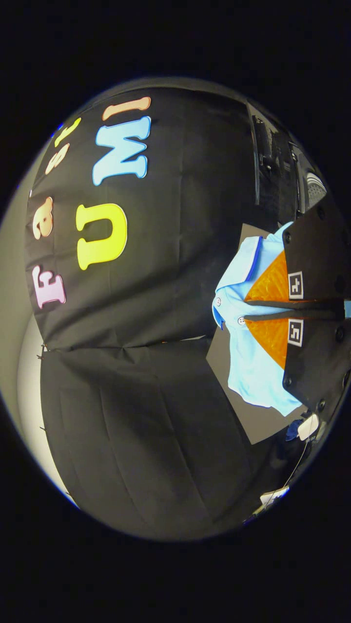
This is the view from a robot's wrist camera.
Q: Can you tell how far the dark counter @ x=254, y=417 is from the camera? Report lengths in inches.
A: 10.4 inches
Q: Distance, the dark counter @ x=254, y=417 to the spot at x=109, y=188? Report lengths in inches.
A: 39.6 inches
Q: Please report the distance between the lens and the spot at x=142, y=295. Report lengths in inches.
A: 33.7 inches
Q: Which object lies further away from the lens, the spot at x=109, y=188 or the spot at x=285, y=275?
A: the spot at x=109, y=188
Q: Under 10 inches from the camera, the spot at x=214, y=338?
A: no
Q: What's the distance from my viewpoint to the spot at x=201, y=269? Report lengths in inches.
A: 35.0 inches
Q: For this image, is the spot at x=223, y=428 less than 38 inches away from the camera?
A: yes
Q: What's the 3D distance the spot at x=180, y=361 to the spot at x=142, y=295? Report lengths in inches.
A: 18.0 inches
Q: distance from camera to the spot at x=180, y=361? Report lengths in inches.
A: 35.6 inches
